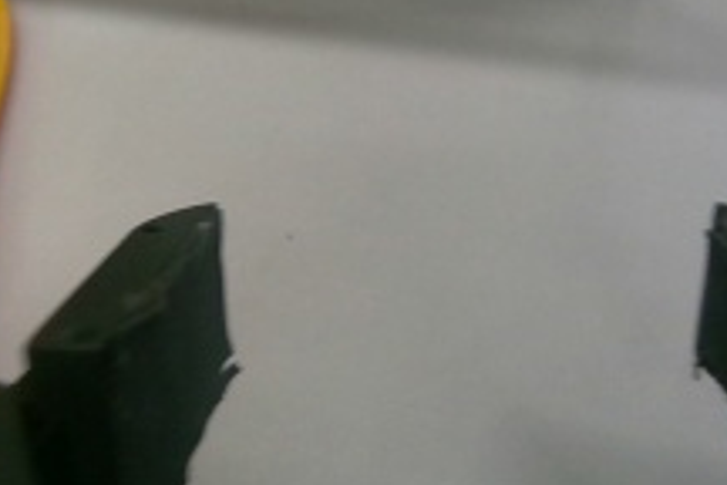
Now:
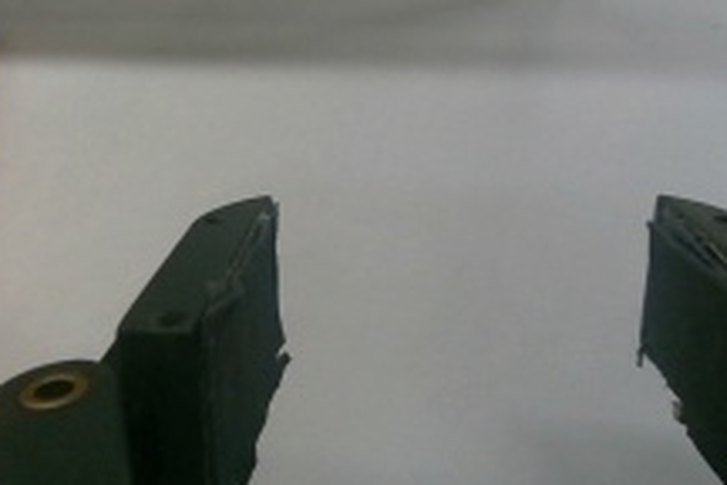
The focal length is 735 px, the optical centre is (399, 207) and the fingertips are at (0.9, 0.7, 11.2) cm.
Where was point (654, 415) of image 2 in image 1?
[707, 430]
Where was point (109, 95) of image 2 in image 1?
[155, 54]
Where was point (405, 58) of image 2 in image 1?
[471, 47]
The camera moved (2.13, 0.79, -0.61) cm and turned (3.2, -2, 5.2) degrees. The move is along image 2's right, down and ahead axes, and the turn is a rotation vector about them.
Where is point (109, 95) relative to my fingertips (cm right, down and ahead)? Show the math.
Match in image 1: (155, 54)
Lens distortion: small
Without the rotation = (155, 54) rotated by (-3.2, 2, -5.2) degrees = (175, 119)
Parallax in x = 175 − 109 = 66 px
Pixels from centre = 175 − 399 = -224 px
Depth = (focal length × move right − pixels from centre × move ahead) / parallax = (735 × 2.13 − (-224) × (-0.61)) / 66 = (1565.55 − 136.64) / 66 = 1428.91 / 66 = 21.7 cm
Right of the camera = (x − centre x) × depth / focal length = (109 − 399) × 21.7 / 735 = -8.6 cm
Down from the camera = (y − centre y) × depth / focal length = (95 − 207) × 21.7 / 735 = -3.3 cm
From the fingertips = (right, down, depth) − fingertips = (-8.6, -3.3, 21.7) − (0.9, 0.7, 11.2) = (-9.5, -4.0, 10.5) cm
Between the fingers? no
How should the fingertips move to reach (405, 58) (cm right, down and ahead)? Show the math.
Match in image 1: (471, 47)
Lens distortion: small
Without the rotation = (471, 47) rotated by (-3.2, 2, -5.2) degrees = (483, 82)
Parallax in x = 483 − 405 = 78 px
Pixels from centre = 483 − 399 = 84 px
Depth = (focal length × move right − pixels from centre × move ahead) / parallax = (735 × 2.13 − 84 × (-0.61)) / 78 = (1565.55 − (-51.24)) / 78 = 1616.79 / 78 = 20.7 cm
Right of the camera = (x − centre x) × depth / focal length = (405 − 399) × 20.7 / 735 = 0.2 cm
Down from the camera = (y − centre y) × depth / focal length = (58 − 207) × 20.7 / 735 = -4.2 cm
From the fingertips = (right, down, depth) − fingertips = (0.2, -4.2, 20.7) − (0.9, 0.7, 11.2) = (-0.7, -4.9, 9.5) cm
Between the fingers? no
